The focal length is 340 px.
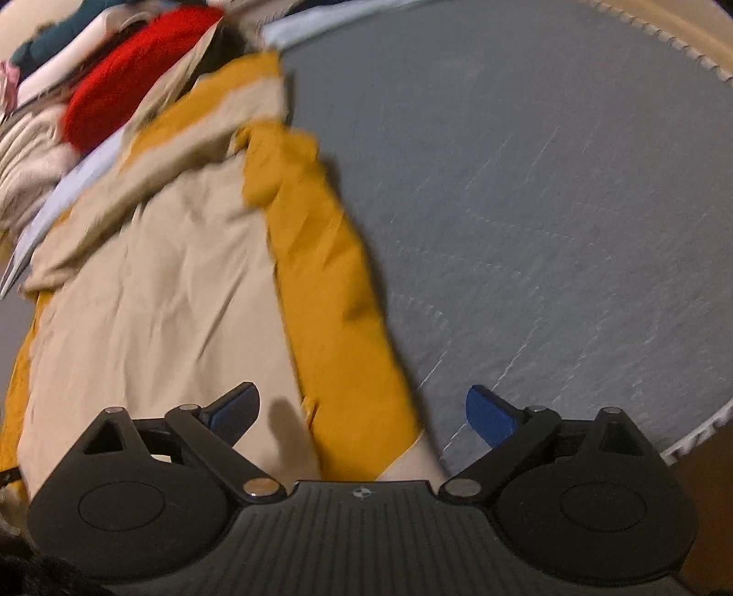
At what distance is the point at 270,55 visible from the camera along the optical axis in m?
0.41

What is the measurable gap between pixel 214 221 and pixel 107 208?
27.1 cm

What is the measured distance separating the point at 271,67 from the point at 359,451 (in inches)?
19.41

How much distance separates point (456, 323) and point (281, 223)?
11.7 cm

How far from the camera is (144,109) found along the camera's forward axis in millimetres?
493

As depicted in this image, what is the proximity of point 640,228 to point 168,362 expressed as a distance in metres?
0.30

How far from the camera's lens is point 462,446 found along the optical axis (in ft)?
0.45

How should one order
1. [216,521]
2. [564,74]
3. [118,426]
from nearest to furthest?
[216,521] < [118,426] < [564,74]

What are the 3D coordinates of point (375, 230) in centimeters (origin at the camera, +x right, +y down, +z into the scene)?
(0.8, -5.0, 21.3)

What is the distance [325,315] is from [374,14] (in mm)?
713

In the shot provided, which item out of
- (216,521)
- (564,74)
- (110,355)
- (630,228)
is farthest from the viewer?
(564,74)

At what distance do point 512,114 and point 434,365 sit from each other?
8.70 inches

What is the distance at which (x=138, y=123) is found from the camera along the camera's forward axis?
500 mm

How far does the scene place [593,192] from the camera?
0.17 metres

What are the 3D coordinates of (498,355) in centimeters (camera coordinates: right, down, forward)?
(6.4, 2.1, 15.2)

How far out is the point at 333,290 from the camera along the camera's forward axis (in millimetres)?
169

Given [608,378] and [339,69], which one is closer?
[608,378]

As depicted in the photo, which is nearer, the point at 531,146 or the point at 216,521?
the point at 216,521

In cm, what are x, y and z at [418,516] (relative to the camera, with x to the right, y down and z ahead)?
(0.9, 3.5, 5.0)

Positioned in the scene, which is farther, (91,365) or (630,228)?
(91,365)

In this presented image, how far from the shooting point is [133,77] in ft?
1.93

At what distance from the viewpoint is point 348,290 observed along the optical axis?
0.551ft

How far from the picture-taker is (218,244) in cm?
22.2
